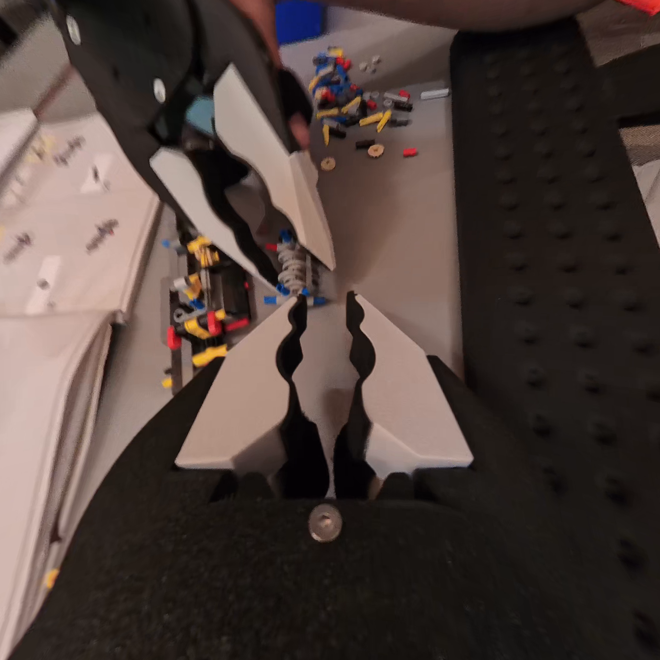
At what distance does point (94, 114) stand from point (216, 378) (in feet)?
1.47

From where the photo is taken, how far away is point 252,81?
12.0 cm

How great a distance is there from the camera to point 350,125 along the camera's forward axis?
25.0cm

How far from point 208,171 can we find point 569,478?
229 mm

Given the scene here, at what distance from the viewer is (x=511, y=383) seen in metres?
0.13

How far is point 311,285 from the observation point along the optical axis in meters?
0.17

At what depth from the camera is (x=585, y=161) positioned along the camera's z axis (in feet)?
0.56

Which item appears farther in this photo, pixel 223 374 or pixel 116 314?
pixel 116 314

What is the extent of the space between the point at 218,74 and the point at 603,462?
0.23 metres

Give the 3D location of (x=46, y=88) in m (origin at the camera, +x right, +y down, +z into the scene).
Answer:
(-0.390, -0.333, 0.382)

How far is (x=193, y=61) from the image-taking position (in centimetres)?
11.9

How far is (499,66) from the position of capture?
0.22m

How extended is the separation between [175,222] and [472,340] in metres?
0.24

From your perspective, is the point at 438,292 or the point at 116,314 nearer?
the point at 438,292

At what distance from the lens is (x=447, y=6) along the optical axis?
19.6cm

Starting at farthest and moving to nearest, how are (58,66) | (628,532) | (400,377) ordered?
1. (58,66)
2. (628,532)
3. (400,377)

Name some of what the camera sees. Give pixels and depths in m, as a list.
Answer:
- open instruction booklet (71,250): 0.242 m
- black perforated mat (553,285): 0.147 m
- assembly (293,264): 0.181 m

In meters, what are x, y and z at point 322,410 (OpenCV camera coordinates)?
(-0.004, 0.047, 0.163)
